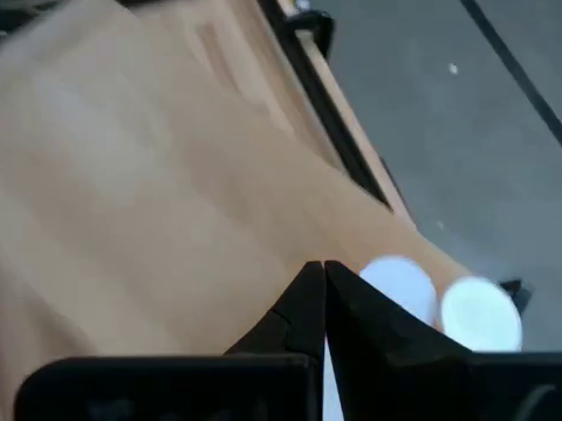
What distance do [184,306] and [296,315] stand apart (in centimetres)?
18.4

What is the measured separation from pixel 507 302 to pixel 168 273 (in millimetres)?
195

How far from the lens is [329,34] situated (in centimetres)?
48.0

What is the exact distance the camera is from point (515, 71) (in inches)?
63.03

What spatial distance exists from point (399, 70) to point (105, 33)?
4.750ft

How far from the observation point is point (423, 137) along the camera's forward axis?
1439 millimetres

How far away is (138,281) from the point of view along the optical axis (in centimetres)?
24.0

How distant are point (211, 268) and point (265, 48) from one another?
12.95 inches

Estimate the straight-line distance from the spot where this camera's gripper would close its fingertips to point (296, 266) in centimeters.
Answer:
14.4

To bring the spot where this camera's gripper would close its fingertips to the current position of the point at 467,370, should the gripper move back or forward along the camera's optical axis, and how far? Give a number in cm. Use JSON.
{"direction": "back", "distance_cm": 7.4}

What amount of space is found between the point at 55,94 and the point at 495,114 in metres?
1.66

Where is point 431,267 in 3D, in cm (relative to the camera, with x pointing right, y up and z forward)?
(10.4, -3.9, 25.9)

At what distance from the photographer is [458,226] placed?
4.400ft

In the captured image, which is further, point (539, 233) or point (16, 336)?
point (539, 233)

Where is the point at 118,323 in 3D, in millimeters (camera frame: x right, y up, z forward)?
(-98, -69, 232)

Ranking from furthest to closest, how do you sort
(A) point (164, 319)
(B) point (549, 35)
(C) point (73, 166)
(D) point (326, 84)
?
(B) point (549, 35) > (D) point (326, 84) > (C) point (73, 166) > (A) point (164, 319)

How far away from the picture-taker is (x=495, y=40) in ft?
5.44

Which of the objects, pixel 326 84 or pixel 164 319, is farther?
pixel 326 84

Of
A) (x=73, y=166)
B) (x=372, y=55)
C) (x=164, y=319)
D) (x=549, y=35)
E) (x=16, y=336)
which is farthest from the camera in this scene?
(x=549, y=35)

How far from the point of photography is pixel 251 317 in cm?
24.0

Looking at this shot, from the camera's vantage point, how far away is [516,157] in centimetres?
146.5

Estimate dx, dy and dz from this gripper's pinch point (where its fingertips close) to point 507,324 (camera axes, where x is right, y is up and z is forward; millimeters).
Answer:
(100, -39, 77)

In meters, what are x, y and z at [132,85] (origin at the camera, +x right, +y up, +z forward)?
(-0.108, 0.091, 0.279)

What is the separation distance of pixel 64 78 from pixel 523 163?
1.63 m

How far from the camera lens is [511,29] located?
169.3 cm

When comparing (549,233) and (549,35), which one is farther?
(549,35)

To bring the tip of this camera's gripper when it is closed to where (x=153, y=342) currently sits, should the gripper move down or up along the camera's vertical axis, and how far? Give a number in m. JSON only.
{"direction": "down", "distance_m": 0.061}
